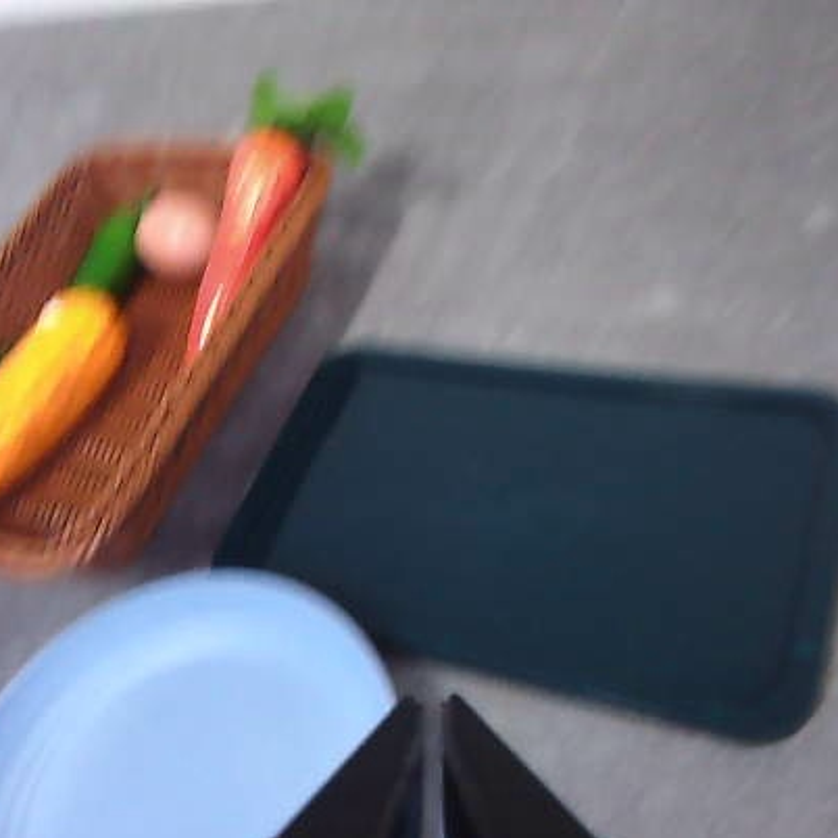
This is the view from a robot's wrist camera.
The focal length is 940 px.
- If a pointer moved straight across the picture from right to left, would it pass the yellow-orange corn before the red-orange carrot?
- No.
- In a top-bottom mirrored copy of this photo, which side shows the empty blue plate at (163,763), left or right?
- Left.
- If air were blown at the yellow-orange corn from the photo's middle outward, which way would the yellow-orange corn be pushed, left or right?
- Left.
- Cropping away the half of the image without the part of the empty blue plate at (163,763), which half would be kept, right or left?
- Left.
